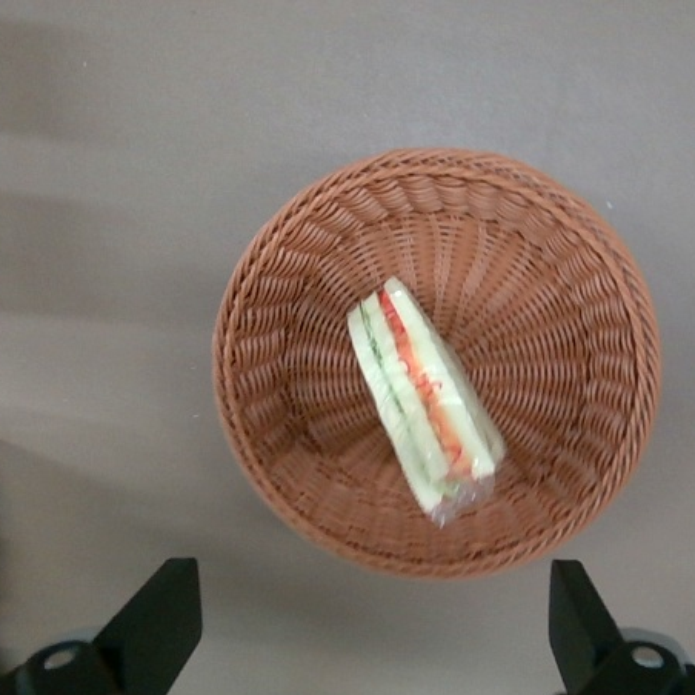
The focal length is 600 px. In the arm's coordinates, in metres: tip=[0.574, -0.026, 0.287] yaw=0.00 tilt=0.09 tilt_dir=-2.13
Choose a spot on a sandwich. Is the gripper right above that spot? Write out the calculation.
Sandwich: at (423, 399)
Spot straight below the gripper: (417, 384)
Offset right in the image ≈ 0.004 m
Offset up in the image ≈ -0.008 m
Image right, in the arm's axes = (cos(yaw), sin(yaw)) = (cos(0.00), sin(0.00)) = (1.000, 0.000)
Image up, in the arm's axes = (-sin(yaw), cos(yaw)) = (0.000, 1.000)
Move = offset right * image right + offset up * image up = 0.004 * (1.000, 0.000) + (-0.008) * (0.000, 1.000) = (0.004, -0.008) m
Target = tip + move = (0.574, -0.026) + (0.004, -0.008) = (0.578, -0.034) m
Distance to move = sqrt(0.004^2 + (-0.008)^2) = 0.009 m
Lined up (within 0.02 m)? 0.009 < 0.02, so yes
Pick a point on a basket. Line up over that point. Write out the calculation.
Basket: at (574, 277)
Spot straight below the gripper: (417, 384)
Offset right in the image ≈ 0.103 m
Offset up in the image ≈ 0.056 m
Image right, in the arm's axes = (cos(yaw), sin(yaw)) = (cos(0.00), sin(0.00)) = (1.000, 0.000)
Image up, in the arm's axes = (-sin(yaw), cos(yaw)) = (0.000, 1.000)
Move = offset right * image right + offset up * image up = 0.103 * (1.000, 0.000) + 0.056 * (0.000, 1.000) = (0.103, 0.056) m
Target = tip + move = (0.574, -0.026) + (0.103, 0.056) = (0.677, 0.030) m
Distance to move = sqrt(0.103^2 + 0.056^2) = 0.117 m
Lined up before moving (within 0.02 m)? 0.117 >= 0.02, so no
